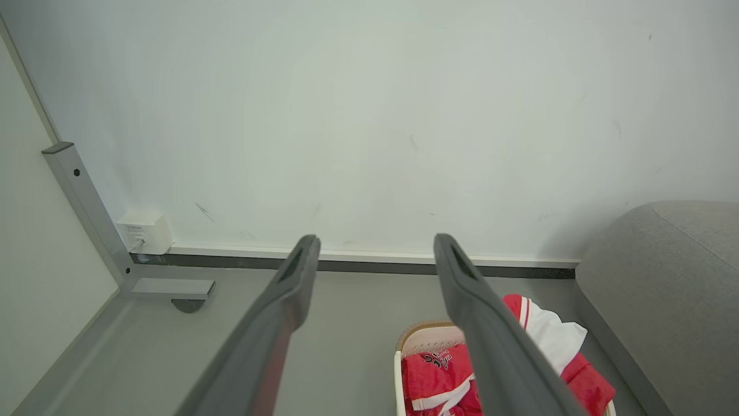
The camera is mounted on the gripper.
- Give me the depth of the spot at (459, 85). Answer in cm. Roughly is fine.
- Around 53 cm
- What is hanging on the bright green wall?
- The wall is white, with nothing hanging on it.
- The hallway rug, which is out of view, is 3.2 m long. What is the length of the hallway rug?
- The hallway rug is 3.2 m long.
- Measured from the camera, is the spot at (336, 301) farther than the spot at (96, 224)? Write 1 for yes and 0 for no.
- 1
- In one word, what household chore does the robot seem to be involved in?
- Laundry
- What's the z-distance of the spot at (131, 229) from the camera (cm)? Roughly is fine.
- Around 65 cm
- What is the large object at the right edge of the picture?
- It is a grey, fabric-covered piece of furniture that looks like a sofa.
- The clothing at pixel (426, 375) is how far from the camera (cm)? Roughly is fine.
- Around 44 cm
